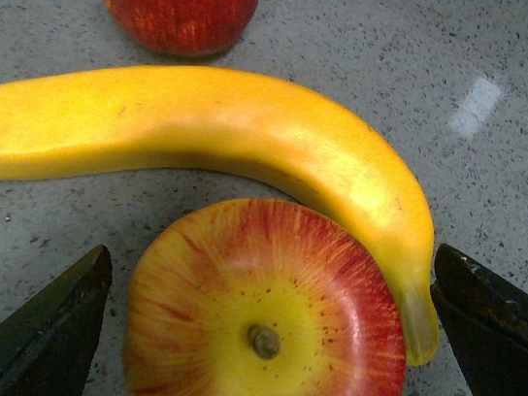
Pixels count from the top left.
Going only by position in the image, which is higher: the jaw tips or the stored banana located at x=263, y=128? the stored banana located at x=263, y=128
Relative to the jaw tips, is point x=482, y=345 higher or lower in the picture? lower
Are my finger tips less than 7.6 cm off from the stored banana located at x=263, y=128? yes
